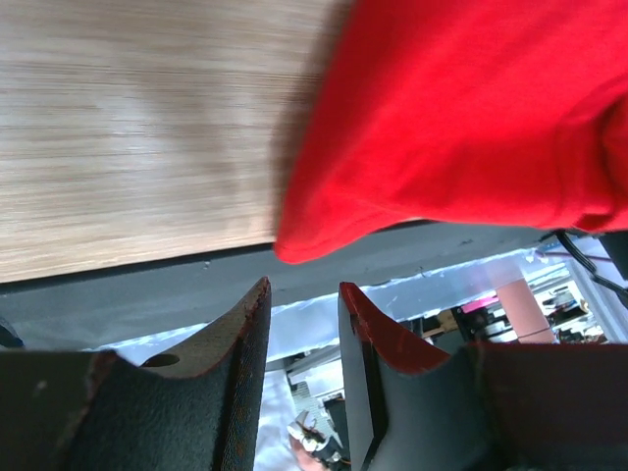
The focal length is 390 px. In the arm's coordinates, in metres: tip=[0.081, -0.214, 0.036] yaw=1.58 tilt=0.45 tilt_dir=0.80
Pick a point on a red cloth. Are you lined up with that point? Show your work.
Red cloth: pixel (463, 112)
Going straight down, the gripper lands at: (290, 241)
Gap right in the picture ≈ 0.058 m
Gap up in the picture ≈ 0.051 m
Picture right, in the arm's axes = (cos(yaw), sin(yaw)) = (cos(1.58), sin(1.58)) = (-0.009, 1.000)
Picture up, in the arm's axes = (-sin(yaw), cos(yaw)) = (-1.000, -0.009)
Move = gap right * picture right + gap up * picture up = 0.058 * (-0.009, 1.000) + 0.051 * (-1.000, -0.009) = (-0.052, 0.058) m
New position = tip + move = (0.081, -0.214) + (-0.052, 0.058) = (0.029, -0.156) m
Distance to move = sqrt((-0.052)^2 + 0.058^2) = 0.078 m
Lined up (within 0.02 m)? 0.078 >= 0.02, so no
